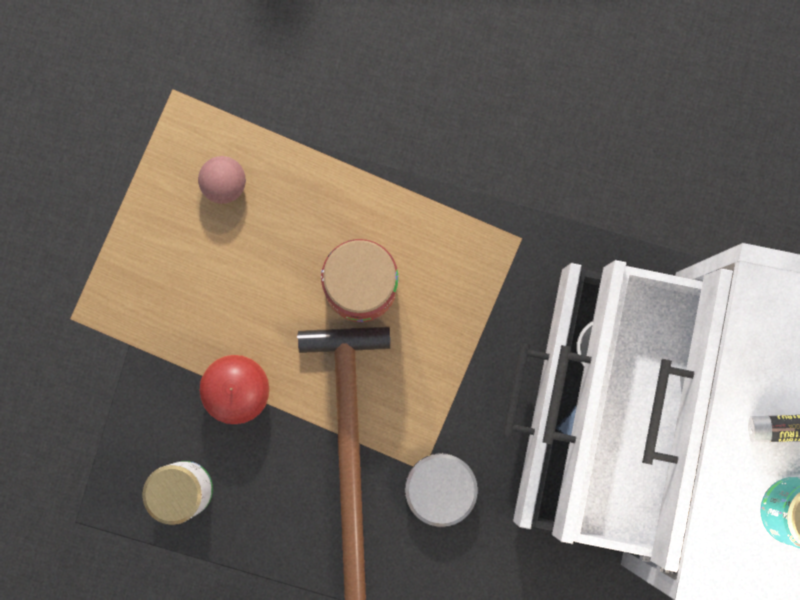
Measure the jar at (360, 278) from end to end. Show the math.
Actual span ≈ 9.4 cm
Edge pixels: (360, 239), (360, 321)
Apparent span = 321 - 239 = 82 px
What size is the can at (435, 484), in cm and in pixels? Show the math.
Actual span ≈ 8.4 cm
Edge pixels: (415, 464), (466, 515)
Apparent span = sqrt((466 - 415)^2 + (515 - 464)^2) = 72 px
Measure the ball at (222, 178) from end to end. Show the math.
Actual span ≈ 5.6 cm
Edge pixels: (205, 196), (238, 163)
Apparent span = sqrt((238 - 205)^2 + (196 - 163)^2) = 47 px
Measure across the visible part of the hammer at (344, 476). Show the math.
Actual span ≈ 31.0 cm
Edge pixels: (344, 329), (344, 591)
Apparent span = 591 - 329 = 262 px
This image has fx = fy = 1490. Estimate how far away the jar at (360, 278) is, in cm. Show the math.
Depth = focal length * actual span / apparent span = 1490 * 9.4 / 82 = 170.8 cm
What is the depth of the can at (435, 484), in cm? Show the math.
Depth = focal length * actual span / apparent span = 1490 * 8.4 / 72 = 173.8 cm
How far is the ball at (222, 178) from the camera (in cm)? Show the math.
Depth = focal length * actual span / apparent span = 1490 * 5.6 / 47 = 177.5 cm
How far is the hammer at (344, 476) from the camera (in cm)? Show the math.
Depth = focal length * actual span / apparent span = 1490 * 31.0 / 262 = 176.3 cm
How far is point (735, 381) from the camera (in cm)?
147.7
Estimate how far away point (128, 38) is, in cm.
253.4
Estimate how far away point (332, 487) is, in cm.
179.2
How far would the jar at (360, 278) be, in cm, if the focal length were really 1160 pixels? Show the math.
Depth = focal length * actual span / apparent span = 1160 * 9.4 / 82 = 133.0 cm
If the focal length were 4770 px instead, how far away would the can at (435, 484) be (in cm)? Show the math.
Depth = focal length * actual span / apparent span = 4770 * 8.4 / 72 = 556.5 cm
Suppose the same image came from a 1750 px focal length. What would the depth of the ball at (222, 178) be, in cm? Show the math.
Depth = focal length * actual span / apparent span = 1750 * 5.6 / 47 = 208.5 cm
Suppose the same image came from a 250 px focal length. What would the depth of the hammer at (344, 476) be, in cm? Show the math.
Depth = focal length * actual span / apparent span = 250 * 31.0 / 262 = 29.6 cm
